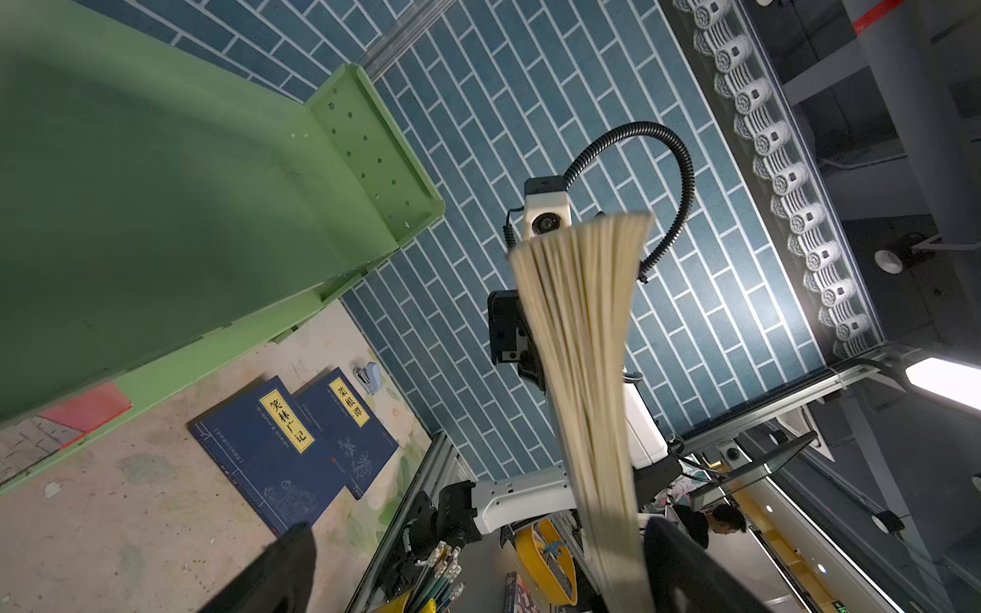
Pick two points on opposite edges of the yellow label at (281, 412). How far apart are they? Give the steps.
True size ≈ 9.2 cm
Opposite edges: (267, 394), (307, 446)
Size in pixels = √((307 - 267)² + (446 - 394)²) = 66 px
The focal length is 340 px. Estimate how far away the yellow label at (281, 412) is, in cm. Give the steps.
Distance from the camera = focal length × true size / size in pixels = 340 × 9.2 / 66 = 47.4 cm
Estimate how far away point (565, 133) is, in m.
0.694
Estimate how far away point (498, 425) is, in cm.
88.2
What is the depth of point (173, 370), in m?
0.300
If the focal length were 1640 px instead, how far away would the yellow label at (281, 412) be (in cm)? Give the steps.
Distance from the camera = focal length × true size / size in pixels = 1640 × 9.2 / 66 = 228.6 cm
